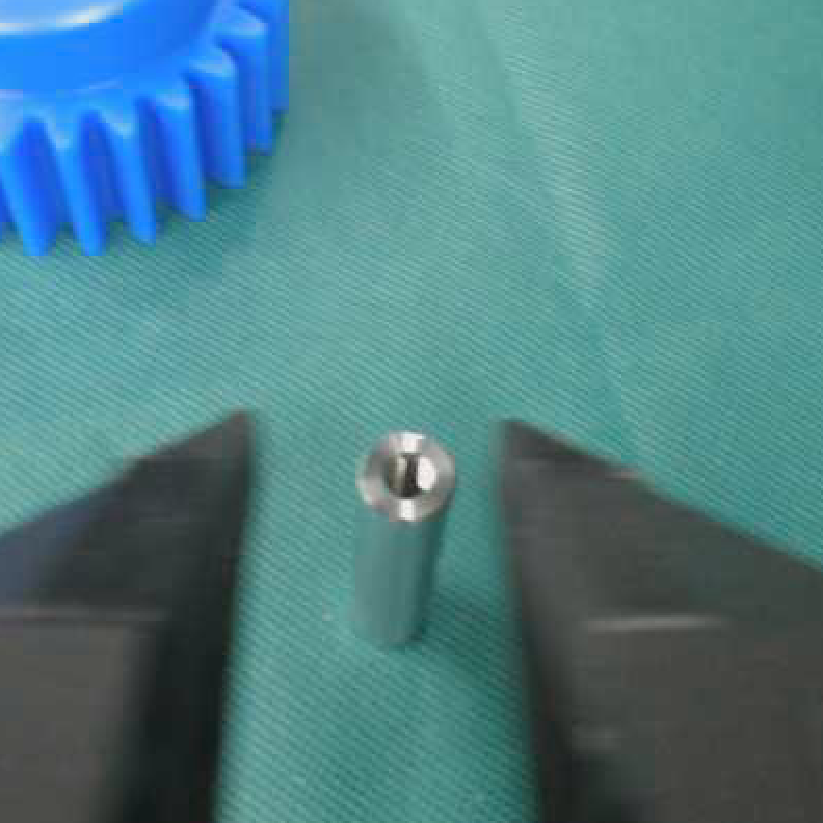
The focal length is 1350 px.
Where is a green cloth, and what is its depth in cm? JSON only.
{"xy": [763, 200], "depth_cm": 24.2}
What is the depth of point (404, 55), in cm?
25.4
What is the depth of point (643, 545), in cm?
10.9
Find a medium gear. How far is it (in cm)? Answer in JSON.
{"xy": [44, 46], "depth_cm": 20.0}
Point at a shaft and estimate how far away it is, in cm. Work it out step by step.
Position in the image: (400, 539)
Opposite edges: (356, 538), (442, 540)
Span in the image = √((442 - 356)² + (540 - 538)²) = 86 px
Real span ≈ 1.1 cm
Distance from the camera = focal length × real span / span in the image = 1350 × 1.1 / 86 = 17.3 cm
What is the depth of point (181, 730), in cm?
12.0
